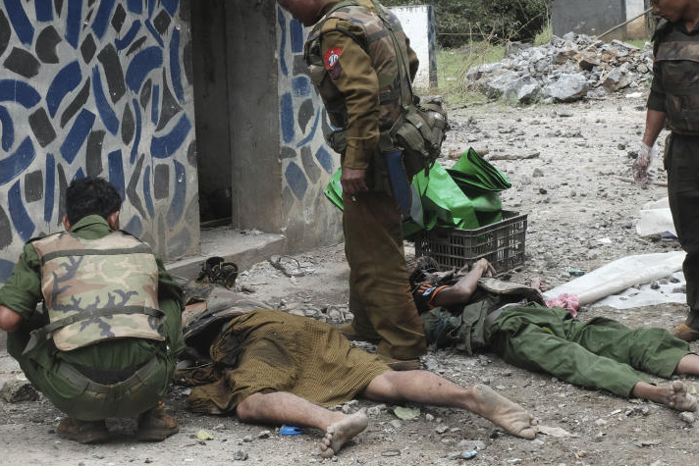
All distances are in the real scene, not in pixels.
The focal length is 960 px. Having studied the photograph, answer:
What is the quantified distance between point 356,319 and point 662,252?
2.42 metres

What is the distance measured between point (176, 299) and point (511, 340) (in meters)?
1.58

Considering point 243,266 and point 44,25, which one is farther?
point 243,266

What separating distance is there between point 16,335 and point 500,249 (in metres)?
3.17

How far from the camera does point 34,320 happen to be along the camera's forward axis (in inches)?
150

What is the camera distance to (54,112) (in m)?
5.37

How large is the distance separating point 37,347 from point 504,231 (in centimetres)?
318

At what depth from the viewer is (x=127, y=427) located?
4.07 meters

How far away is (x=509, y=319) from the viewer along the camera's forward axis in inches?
181

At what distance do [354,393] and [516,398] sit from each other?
74cm

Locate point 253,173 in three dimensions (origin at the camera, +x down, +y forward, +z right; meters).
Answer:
(-0.42, 6.78, -0.67)

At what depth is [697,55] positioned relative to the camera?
4.40 m

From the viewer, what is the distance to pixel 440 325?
490cm

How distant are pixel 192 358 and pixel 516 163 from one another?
18.0ft

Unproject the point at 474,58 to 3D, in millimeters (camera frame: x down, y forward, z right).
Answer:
(-3093, 17026, 2216)

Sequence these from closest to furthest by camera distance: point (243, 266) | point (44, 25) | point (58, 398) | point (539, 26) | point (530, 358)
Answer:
point (58, 398) < point (530, 358) < point (44, 25) < point (243, 266) < point (539, 26)

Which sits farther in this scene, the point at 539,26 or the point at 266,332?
the point at 539,26

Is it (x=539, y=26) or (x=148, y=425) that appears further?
(x=539, y=26)

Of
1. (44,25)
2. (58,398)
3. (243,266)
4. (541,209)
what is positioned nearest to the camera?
(58,398)

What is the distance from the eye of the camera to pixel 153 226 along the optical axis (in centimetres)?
607

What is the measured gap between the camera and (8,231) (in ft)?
17.0

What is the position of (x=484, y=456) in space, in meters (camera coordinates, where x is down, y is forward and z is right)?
(0.86, 3.69, 0.52)

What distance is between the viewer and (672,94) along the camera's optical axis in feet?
14.9
